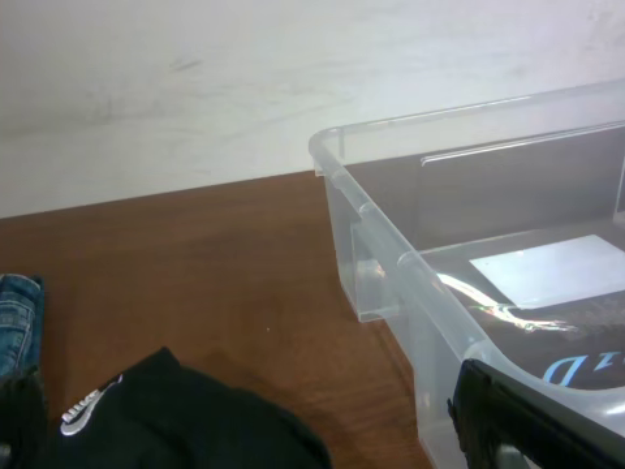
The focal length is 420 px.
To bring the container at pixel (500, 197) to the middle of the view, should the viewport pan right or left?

Right.

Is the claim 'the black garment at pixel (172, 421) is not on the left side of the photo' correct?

No.

